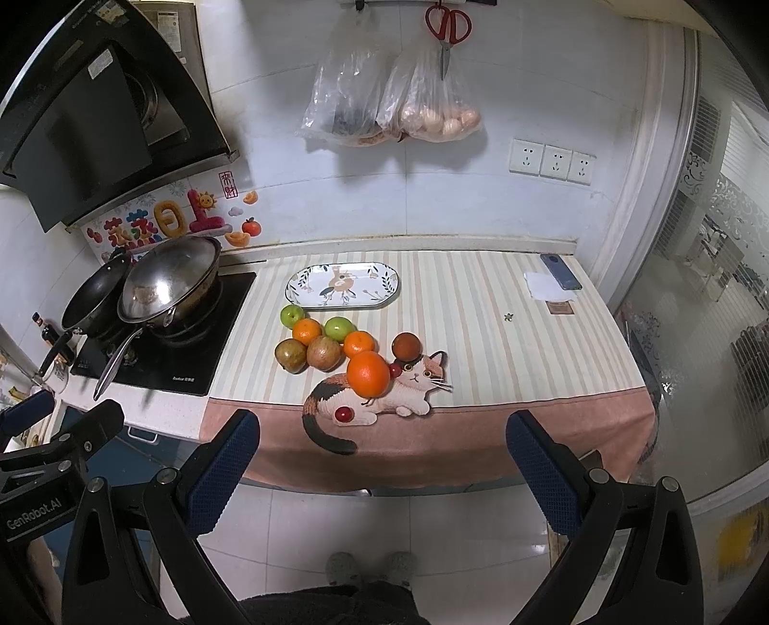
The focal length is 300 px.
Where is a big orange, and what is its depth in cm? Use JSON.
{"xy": [368, 374], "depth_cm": 49.6}
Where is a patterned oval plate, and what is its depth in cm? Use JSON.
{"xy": [342, 285], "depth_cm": 73.0}
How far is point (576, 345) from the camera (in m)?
0.57
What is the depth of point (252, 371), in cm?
58.2
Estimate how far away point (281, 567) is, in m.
0.85
